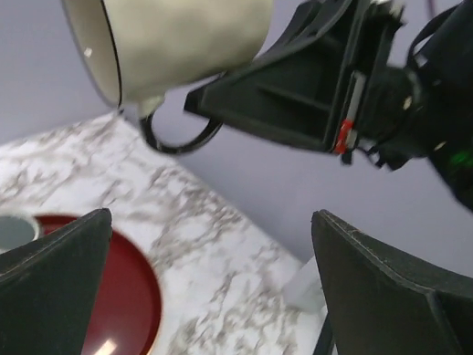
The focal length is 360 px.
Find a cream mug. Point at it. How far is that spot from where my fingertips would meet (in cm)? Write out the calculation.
Where the fingertips would meet: at (209, 218), depth ≈ 14.9 cm
Cream mug: at (162, 20), depth ≈ 14.0 cm
Ahead = object depth − fingertip depth = 14.0 − 14.9 = -0.9 cm
Right of the fingertips ≈ -1.8 cm
Down from the fingertips ≈ -7.9 cm
Distance = √(ahead² + right² + down²) = √((-0.9)² + (-1.8)² + (-7.9)²) = 8.2 cm
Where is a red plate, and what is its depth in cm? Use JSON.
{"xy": [126, 318], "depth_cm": 54.9}
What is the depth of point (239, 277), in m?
0.719
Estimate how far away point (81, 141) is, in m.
0.801
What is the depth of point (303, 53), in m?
0.207
